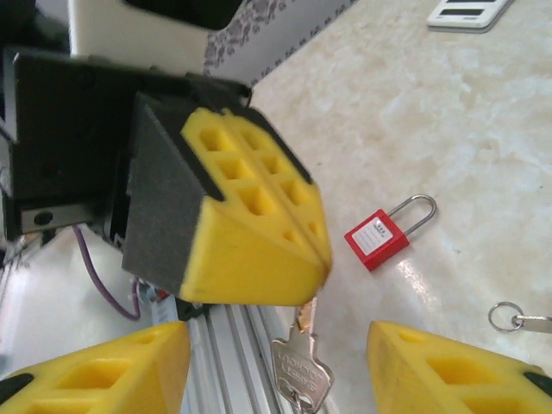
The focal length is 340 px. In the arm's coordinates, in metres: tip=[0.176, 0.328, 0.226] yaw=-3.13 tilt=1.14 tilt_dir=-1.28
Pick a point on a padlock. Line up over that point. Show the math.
Padlock: pixel (376, 239)
Going straight down, the gripper lands at: (301, 348)
Gap right in the picture ≈ -0.010 m, after correcting for the viewing angle (in raw pixels, the point is right of the landing spot)
Gap up in the picture ≈ 0.131 m
Picture right, in the arm's axes = (cos(yaw), sin(yaw)) = (cos(-3.13), sin(-3.13)) = (-1.000, -0.012)
Picture up, in the arm's axes = (-sin(yaw), cos(yaw)) = (0.012, -1.000)
Move = gap right * picture right + gap up * picture up = -0.010 * (-1.000, -0.012) + 0.131 * (0.012, -1.000) = (0.012, -0.131) m
Target = tip + move = (0.176, 0.328) + (0.012, -0.131) = (0.188, 0.197) m
Length of the move = sqrt(0.012^2 + (-0.131)^2) = 0.132 m
Lined up before moving (within 0.02 m)? 0.132 >= 0.02, so no
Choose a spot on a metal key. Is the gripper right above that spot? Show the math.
Metal key: pixel (304, 379)
Going straight down, the gripper lands at: (301, 348)
Gap right in the picture ≈ -0.004 m
Gap up in the picture ≈ -0.007 m
Picture right, in the arm's axes = (cos(yaw), sin(yaw)) = (cos(-3.13), sin(-3.13)) = (-1.000, -0.012)
Picture up, in the arm's axes = (-sin(yaw), cos(yaw)) = (0.012, -1.000)
Move = gap right * picture right + gap up * picture up = -0.004 * (-1.000, -0.012) + (-0.007) * (0.012, -1.000) = (0.004, 0.007) m
Target = tip + move = (0.176, 0.328) + (0.004, 0.007) = (0.180, 0.335) m
Length of the move = sqrt(0.004^2 + 0.007^2) = 0.008 m
Lined up (within 0.02 m)? 0.008 < 0.02, so yes
